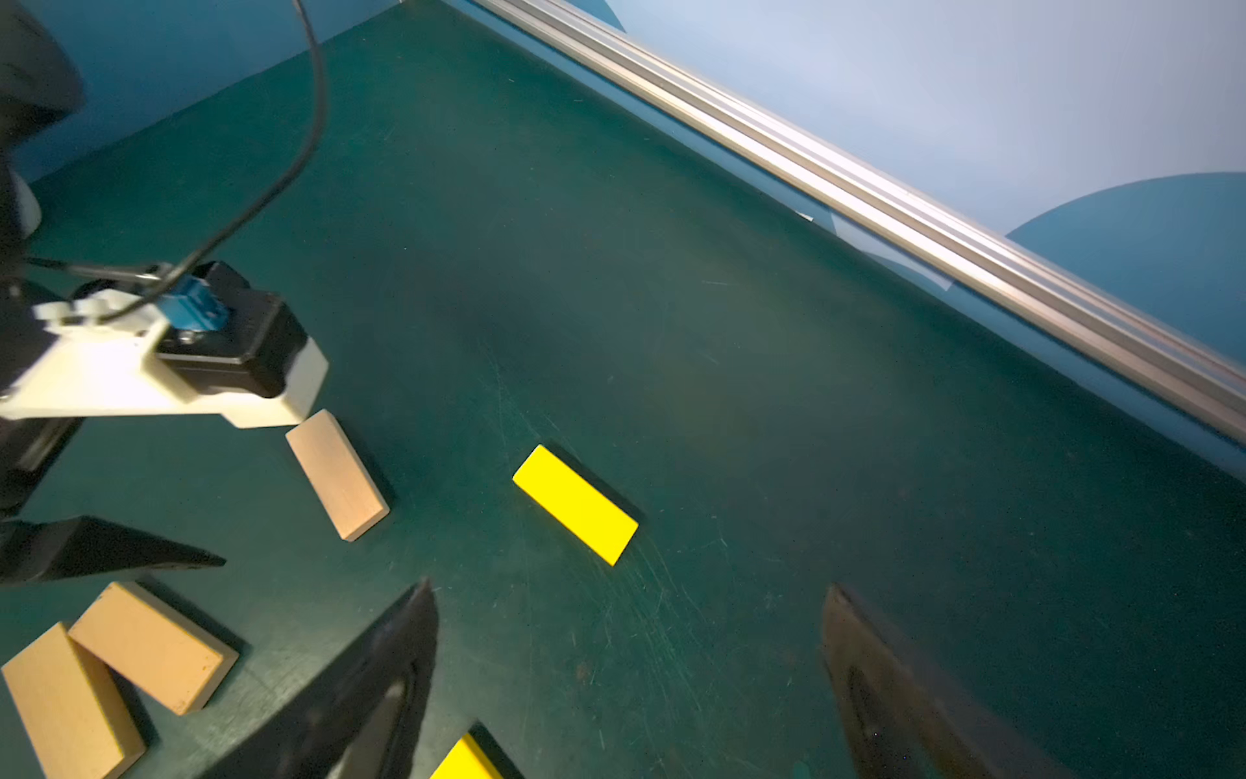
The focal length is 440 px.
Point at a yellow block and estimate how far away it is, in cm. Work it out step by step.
Position in the image: (547, 480)
Endpoints: (524, 462), (626, 545)
Apparent span = √((626 − 524)² + (545 − 462)²) = 132 px
Physical span ≈ 9.2 cm
Distance = focal length × physical span / apparent span = 440 × 9.2 / 132 = 30.7 cm
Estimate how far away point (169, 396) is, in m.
0.17
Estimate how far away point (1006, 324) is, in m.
0.41
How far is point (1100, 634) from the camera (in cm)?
30.6
